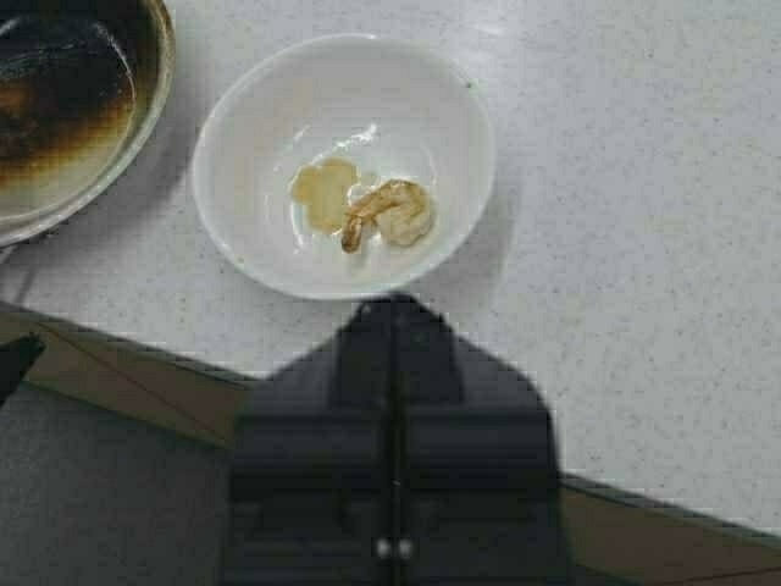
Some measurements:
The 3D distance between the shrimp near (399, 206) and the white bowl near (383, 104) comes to 5.8 centimeters.
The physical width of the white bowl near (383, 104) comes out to 14.1 centimeters.
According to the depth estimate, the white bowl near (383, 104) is 39.8 centimeters from the camera.
